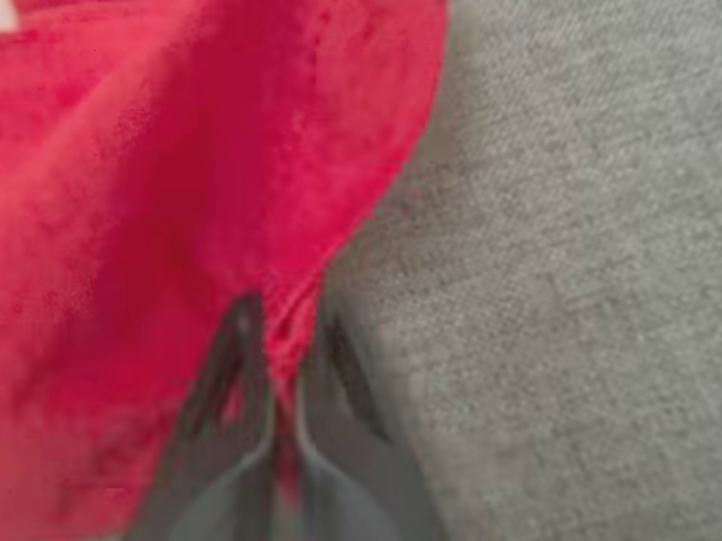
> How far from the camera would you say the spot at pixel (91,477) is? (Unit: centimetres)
10.0
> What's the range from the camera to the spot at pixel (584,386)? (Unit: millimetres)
95
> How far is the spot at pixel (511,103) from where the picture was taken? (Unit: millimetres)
111
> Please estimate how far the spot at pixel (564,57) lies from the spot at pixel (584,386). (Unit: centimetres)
4.5
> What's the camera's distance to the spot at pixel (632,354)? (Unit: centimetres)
9.5
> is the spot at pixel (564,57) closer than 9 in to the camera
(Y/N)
Y
